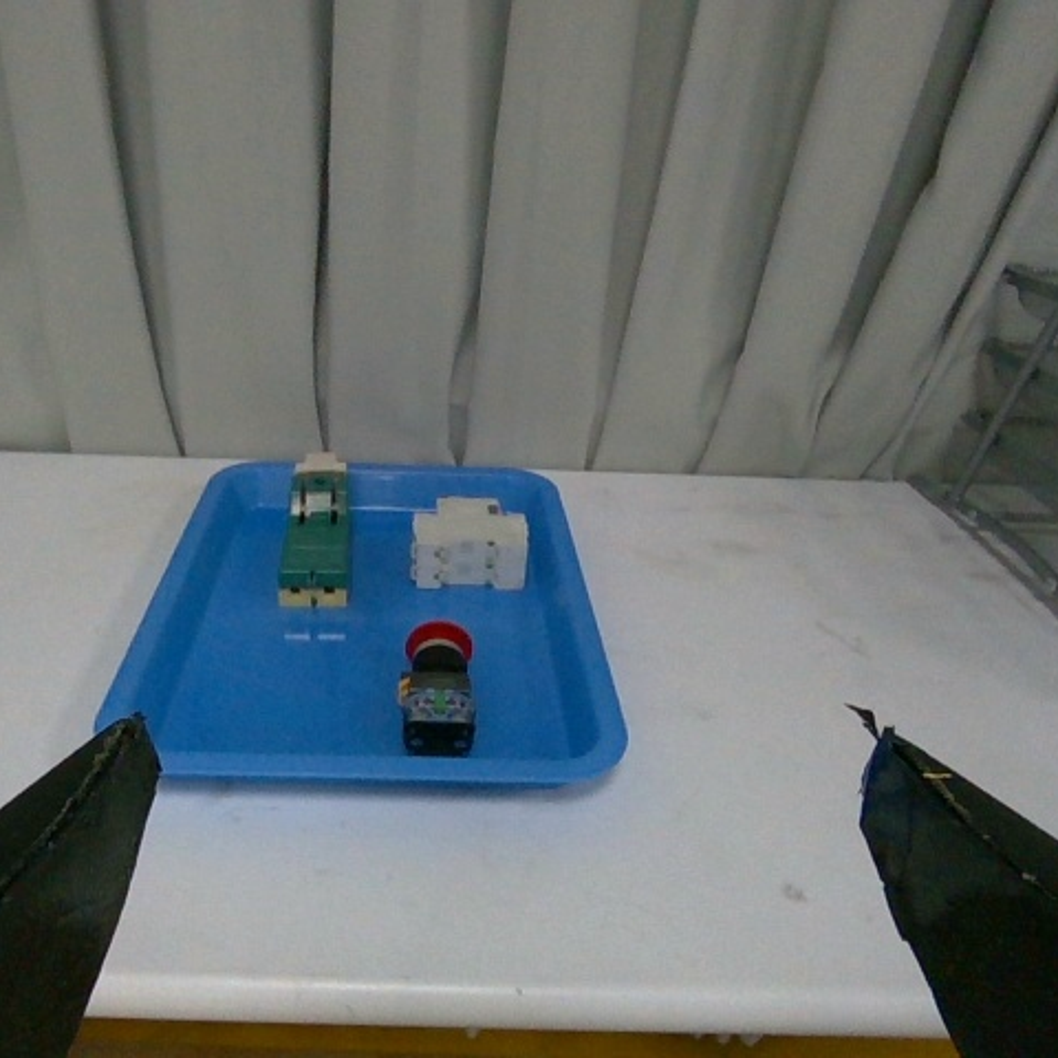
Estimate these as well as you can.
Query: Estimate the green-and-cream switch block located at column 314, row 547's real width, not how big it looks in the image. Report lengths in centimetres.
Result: ~4 centimetres.
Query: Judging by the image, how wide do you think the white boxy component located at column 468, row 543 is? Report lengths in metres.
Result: ~0.08 metres.
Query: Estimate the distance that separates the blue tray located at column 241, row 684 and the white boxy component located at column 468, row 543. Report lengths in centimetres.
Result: ~17 centimetres.
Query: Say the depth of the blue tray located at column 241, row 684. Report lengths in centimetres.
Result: ~50 centimetres.
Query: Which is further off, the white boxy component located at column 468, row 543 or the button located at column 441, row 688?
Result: The white boxy component.
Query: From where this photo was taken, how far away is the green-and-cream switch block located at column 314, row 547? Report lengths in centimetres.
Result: ~58 centimetres.
